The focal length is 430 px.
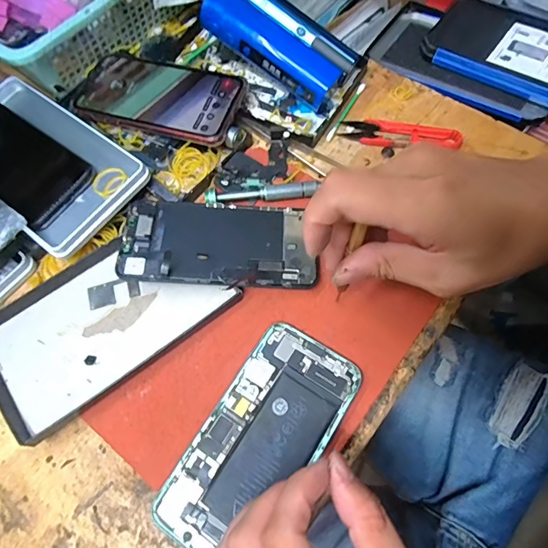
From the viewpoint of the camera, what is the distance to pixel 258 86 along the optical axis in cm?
40.3

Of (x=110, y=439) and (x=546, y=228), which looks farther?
(x=110, y=439)

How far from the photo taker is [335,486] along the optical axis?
0.21 meters

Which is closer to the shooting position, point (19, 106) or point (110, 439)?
point (110, 439)

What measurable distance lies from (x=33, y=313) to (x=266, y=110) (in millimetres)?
261

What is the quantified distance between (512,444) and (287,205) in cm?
30.5

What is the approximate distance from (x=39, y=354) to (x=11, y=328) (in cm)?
3.1

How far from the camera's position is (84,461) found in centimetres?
28.8

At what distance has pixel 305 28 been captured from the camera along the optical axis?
372mm

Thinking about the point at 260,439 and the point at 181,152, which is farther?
the point at 181,152

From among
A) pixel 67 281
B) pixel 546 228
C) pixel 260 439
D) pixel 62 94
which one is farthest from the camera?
pixel 62 94

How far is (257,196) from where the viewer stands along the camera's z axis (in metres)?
0.35

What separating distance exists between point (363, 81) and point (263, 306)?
238 mm

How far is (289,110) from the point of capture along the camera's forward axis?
0.39 metres

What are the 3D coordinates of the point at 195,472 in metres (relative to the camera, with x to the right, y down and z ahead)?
(-0.050, 0.127, 0.271)

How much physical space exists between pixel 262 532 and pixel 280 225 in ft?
0.69

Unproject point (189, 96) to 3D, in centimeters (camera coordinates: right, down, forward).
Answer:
(-7.4, -15.6, 37.3)

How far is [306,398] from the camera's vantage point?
0.28 m

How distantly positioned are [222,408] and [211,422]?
0.01 meters

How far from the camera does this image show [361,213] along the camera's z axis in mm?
199

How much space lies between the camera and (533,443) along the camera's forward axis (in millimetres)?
394

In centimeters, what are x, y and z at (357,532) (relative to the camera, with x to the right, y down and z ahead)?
(4.0, 12.6, 20.7)

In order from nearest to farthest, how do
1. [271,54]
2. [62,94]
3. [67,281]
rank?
1. [67,281]
2. [271,54]
3. [62,94]
